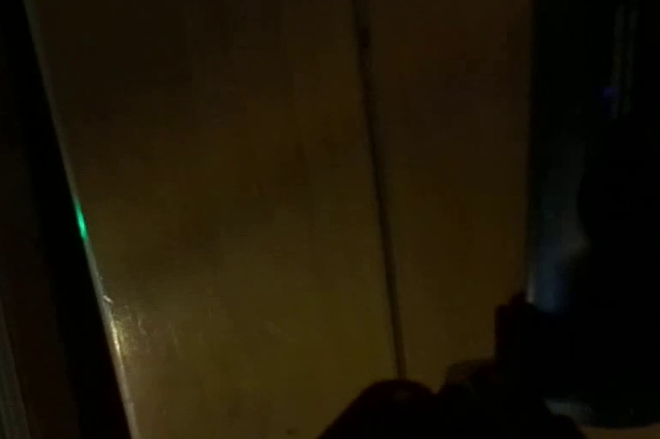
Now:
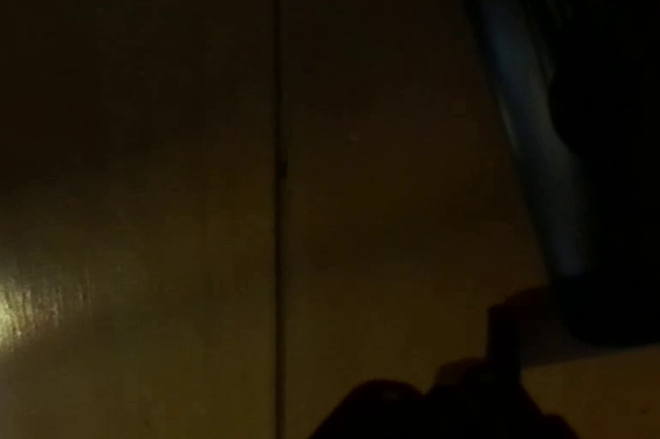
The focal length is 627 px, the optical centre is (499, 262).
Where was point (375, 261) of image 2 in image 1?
[472, 117]
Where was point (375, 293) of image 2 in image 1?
[476, 153]
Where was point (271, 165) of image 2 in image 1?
[352, 26]
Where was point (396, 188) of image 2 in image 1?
[485, 30]
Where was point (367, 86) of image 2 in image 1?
out of view
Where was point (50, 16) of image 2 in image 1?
out of view
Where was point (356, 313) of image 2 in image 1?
[458, 179]
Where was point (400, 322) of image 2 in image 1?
[506, 181]
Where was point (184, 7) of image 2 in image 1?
out of view
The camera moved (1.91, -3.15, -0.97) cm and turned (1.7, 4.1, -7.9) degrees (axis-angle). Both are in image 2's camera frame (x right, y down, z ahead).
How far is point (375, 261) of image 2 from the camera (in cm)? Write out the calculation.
In image 1: (472, 117)
Lens distortion: small
Corrected for the turn = (472, 117) rotated by (-1.7, -4.1, 7.9) degrees = (446, 130)
Parallax in y = 130 - 261 = -131 px
Pixels from centre = 130 - 262 = -132 px
Depth = (focal length · move down - pixels from centre · move ahead) / parallax = (627 · (-3.15) - (-132) · (-0.97)) / (-131) = (-1975.05 - 128.04) / (-131) = -2103.09 / (-131) = 16.1 cm
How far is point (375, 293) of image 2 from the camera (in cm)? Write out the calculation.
In image 1: (476, 153)
Lens distortion: small
Corrected for the turn = (476, 153) rotated by (-1.7, -4.1, 7.9) degrees = (445, 166)
Parallax in y = 166 - 293 = -127 px
Pixels from centre = 166 - 262 = -96 px
Depth = (focal length · move down - pixels from centre · move ahead) / parallax = (627 · (-3.15) - (-96) · (-0.97)) / (-127) = (-1975.05 - 93.12) / (-127) = -2068.17 / (-127) = 16.3 cm
